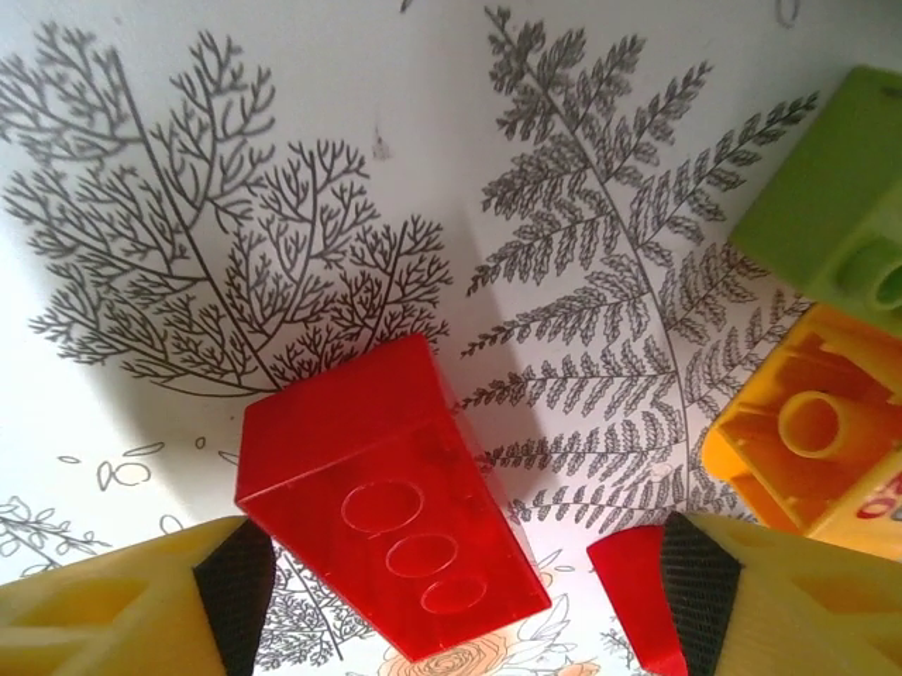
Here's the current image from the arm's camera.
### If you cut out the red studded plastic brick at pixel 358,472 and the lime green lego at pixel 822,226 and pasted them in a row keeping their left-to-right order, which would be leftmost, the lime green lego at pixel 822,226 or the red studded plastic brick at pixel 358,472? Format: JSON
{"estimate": "the red studded plastic brick"}

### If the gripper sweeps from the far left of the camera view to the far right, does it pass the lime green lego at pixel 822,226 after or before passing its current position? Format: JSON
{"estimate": "after"}

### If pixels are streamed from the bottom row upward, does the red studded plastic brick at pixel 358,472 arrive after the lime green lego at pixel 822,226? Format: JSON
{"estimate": "no"}

